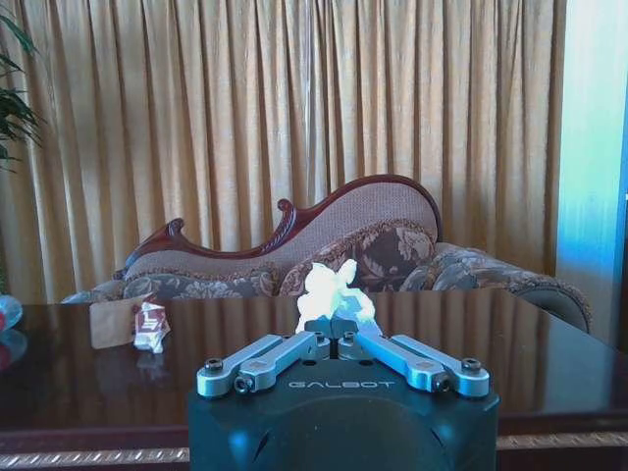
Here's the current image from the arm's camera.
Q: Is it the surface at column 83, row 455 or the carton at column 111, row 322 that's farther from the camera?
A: The carton at column 111, row 322.
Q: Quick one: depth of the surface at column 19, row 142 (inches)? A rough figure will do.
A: ~94 inches.
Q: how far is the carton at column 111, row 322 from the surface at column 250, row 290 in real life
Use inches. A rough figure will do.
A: ~46 inches.
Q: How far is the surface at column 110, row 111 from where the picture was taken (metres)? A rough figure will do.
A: ~2.41 metres.
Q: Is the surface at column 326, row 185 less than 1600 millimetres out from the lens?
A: No.
